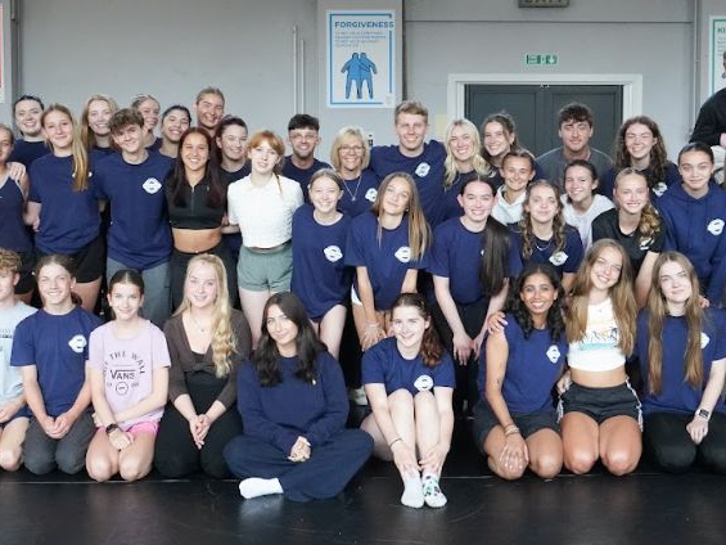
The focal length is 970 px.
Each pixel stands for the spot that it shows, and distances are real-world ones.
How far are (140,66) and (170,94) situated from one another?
368 millimetres

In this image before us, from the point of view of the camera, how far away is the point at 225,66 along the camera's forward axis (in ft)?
29.3

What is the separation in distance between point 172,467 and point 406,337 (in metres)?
1.19

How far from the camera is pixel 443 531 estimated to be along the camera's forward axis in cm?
361

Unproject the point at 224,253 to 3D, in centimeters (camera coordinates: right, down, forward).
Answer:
(-74, -10, 514)

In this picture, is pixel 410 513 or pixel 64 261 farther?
pixel 64 261

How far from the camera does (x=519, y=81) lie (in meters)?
9.07

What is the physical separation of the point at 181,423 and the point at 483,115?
559 centimetres

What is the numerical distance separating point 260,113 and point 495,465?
540 centimetres

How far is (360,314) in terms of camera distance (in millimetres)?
4931

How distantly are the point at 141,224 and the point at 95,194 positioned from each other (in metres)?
0.30

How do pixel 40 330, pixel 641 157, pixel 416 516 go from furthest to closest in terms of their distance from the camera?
1. pixel 641 157
2. pixel 40 330
3. pixel 416 516

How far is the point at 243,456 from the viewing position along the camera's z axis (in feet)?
13.6

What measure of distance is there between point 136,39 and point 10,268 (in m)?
4.77

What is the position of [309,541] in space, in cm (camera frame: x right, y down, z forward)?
(-19, 97, 350)

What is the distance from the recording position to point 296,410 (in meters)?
4.28

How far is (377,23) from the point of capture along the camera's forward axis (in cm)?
874

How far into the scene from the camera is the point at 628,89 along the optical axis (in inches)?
359

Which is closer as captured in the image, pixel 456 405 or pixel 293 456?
pixel 293 456

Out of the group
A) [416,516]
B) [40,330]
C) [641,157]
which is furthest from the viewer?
[641,157]

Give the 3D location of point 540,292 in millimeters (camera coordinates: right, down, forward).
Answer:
(805, 91, 4463)

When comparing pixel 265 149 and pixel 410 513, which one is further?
pixel 265 149

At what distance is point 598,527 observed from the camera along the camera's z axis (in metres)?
3.67
